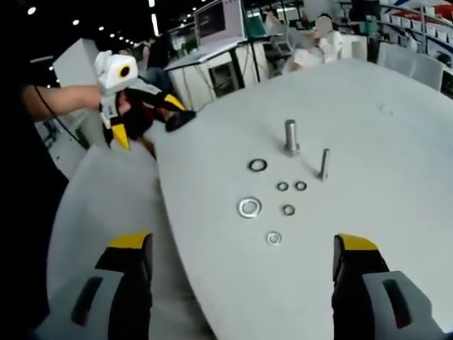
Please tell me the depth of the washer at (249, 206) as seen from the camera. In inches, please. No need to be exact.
Around 10 inches.
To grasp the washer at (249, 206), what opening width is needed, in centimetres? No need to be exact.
Around 4 centimetres.
